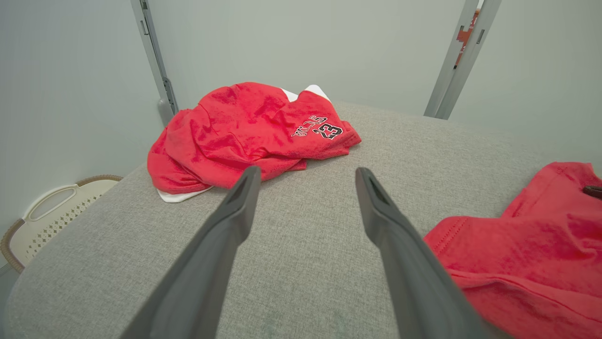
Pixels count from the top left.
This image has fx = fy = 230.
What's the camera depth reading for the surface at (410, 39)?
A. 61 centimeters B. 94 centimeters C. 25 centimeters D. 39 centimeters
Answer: A
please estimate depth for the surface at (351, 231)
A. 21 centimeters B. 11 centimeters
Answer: A
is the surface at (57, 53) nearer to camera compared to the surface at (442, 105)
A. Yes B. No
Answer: A
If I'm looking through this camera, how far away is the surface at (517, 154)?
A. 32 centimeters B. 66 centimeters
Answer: A
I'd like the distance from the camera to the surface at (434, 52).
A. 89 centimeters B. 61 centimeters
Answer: B
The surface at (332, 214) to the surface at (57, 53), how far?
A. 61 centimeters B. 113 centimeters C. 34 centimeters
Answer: A
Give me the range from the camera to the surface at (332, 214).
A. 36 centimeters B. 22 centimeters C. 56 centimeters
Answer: B
